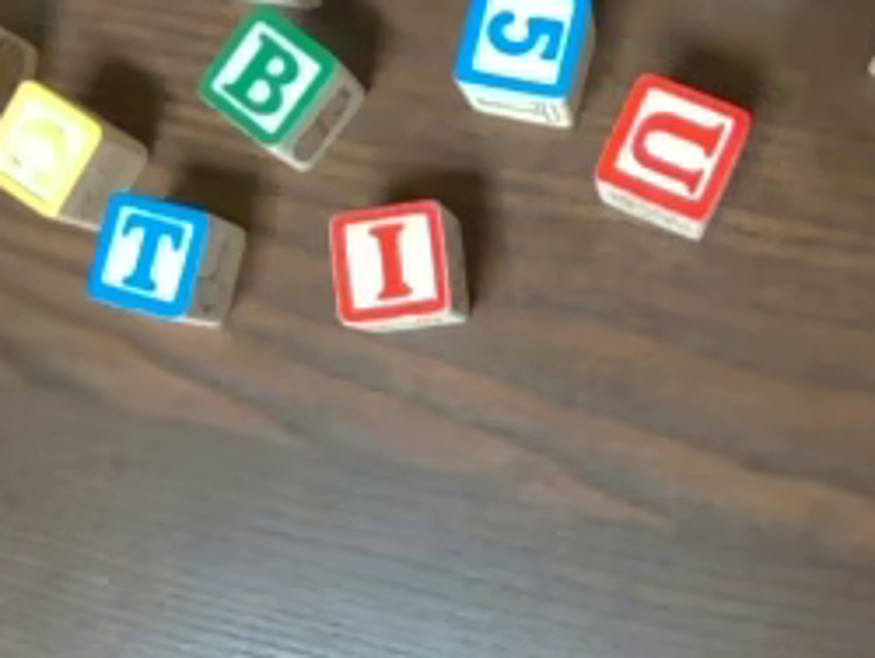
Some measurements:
1. Looking at the red-faced cube @ [680, 131], how wide is it? (in inches)
1.2in
2. How far back from the lens is the blue cube @ [526, 43]? (in inches)
11.4in
3. How far does the red-faced cube @ [680, 131] lie from the point of view of this shot? (in inches)
11.0in
